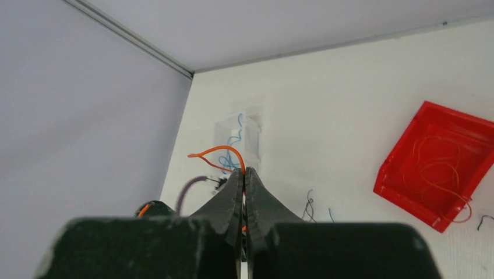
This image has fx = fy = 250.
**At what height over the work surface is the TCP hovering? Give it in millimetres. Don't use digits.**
four hundred thirty-nine millimetres

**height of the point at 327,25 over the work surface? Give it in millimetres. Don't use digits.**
fifty-eight millimetres

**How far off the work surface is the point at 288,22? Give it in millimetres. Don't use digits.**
one hundred four millimetres

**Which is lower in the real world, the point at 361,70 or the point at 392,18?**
the point at 361,70

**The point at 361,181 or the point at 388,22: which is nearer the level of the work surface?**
the point at 361,181

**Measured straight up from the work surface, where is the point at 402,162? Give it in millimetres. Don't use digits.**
seventeen millimetres

